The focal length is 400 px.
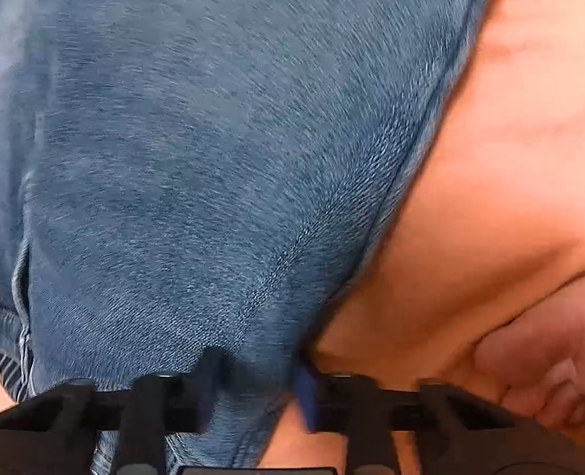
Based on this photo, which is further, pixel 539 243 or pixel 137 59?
pixel 137 59

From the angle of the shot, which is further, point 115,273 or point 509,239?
point 115,273

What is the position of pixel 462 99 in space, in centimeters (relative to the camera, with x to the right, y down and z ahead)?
(5.7, -4.6, 12.1)

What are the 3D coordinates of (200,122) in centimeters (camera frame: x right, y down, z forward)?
(-3.7, -4.7, 15.6)

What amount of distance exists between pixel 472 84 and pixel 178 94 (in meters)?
0.116

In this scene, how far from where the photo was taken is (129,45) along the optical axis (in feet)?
0.530

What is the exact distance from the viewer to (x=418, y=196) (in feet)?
0.429

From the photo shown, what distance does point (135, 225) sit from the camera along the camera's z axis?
175 millimetres

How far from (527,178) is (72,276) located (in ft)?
0.714

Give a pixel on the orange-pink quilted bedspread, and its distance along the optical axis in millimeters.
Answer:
[526,171], 114 millimeters

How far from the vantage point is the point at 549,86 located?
0.106m

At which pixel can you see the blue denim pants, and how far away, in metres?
(201, 116), 0.155 metres

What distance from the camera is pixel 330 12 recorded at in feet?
0.431

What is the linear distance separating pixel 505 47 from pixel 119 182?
170 mm

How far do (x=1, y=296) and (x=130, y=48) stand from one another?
0.812ft

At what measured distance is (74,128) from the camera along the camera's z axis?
18.0cm

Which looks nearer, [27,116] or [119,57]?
[119,57]

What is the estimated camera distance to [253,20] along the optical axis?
143 millimetres

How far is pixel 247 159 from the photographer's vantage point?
0.493ft
